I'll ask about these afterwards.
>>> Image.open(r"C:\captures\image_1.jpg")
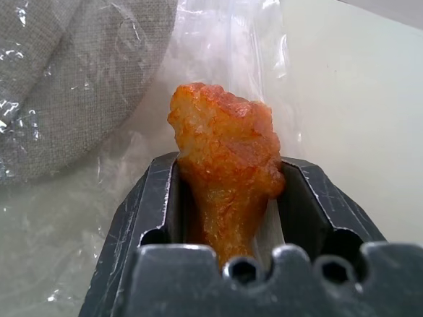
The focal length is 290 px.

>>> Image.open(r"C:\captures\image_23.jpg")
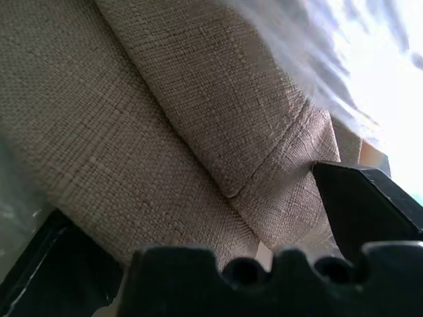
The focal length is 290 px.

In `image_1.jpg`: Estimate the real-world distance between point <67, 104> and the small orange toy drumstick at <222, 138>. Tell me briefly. Around 4.9 cm, point to point.
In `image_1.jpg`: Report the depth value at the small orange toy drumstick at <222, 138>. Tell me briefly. Looks like 8.2 cm.
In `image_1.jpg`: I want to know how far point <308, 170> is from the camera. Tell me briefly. Close to 7.9 cm.
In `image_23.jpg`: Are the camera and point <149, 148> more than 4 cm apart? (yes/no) yes
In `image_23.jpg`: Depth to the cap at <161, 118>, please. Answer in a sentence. It's 7.2 cm away.
